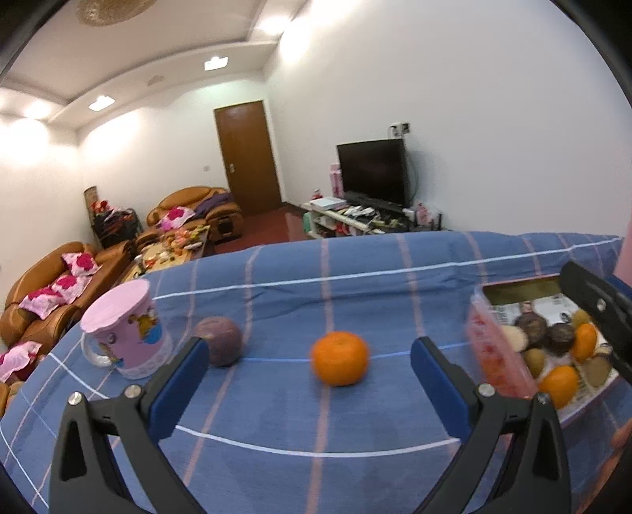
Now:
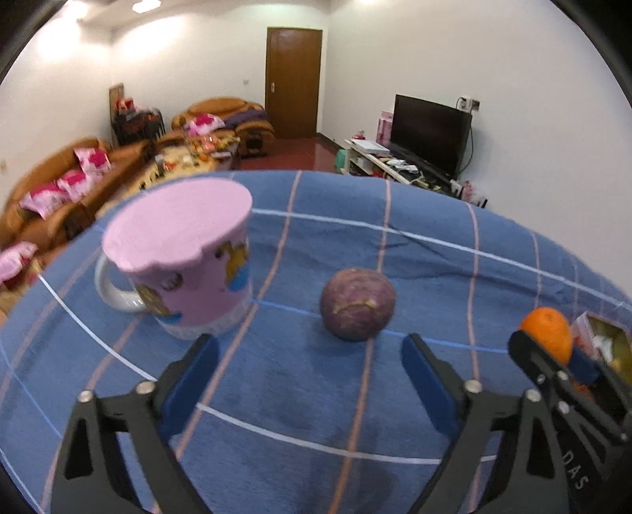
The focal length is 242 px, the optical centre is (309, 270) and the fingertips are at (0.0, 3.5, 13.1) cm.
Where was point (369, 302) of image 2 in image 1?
[207, 336]
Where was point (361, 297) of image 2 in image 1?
[202, 334]
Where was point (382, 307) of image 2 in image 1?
[217, 337]
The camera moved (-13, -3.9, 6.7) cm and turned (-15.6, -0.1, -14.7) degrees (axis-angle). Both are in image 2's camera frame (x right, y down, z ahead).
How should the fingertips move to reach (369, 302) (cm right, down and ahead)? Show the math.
Same point in image 1: (207, 336)
Lens distortion: too large to triangulate
Estimated depth: about 13.6 cm
Right of the camera = (x - centre x) * depth / focal length = (369 - 309) * 13.6 / 242 = 3.4 cm
Down from the camera = (y - centre y) * depth / focal length = (302 - 270) * 13.6 / 242 = 1.8 cm
From the fingertips = (right, down, depth) - fingertips = (3.4, 1.8, 13.6) - (0.0, 3.5, 13.1) = (3.4, -1.7, 0.5) cm
Between the fingers? maybe
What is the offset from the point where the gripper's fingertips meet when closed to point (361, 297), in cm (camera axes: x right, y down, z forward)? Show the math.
Same point in image 1: (202, 334)
Lens distortion: too large to triangulate
Estimated depth: about 13.7 cm
Right of the camera = (x - centre x) * depth / focal length = (361 - 309) * 13.7 / 242 = 2.9 cm
Down from the camera = (y - centre y) * depth / focal length = (297 - 270) * 13.7 / 242 = 1.5 cm
From the fingertips = (right, down, depth) - fingertips = (2.9, 1.5, 13.7) - (0.0, 3.5, 13.1) = (2.9, -2.0, 0.6) cm
Between the fingers? maybe
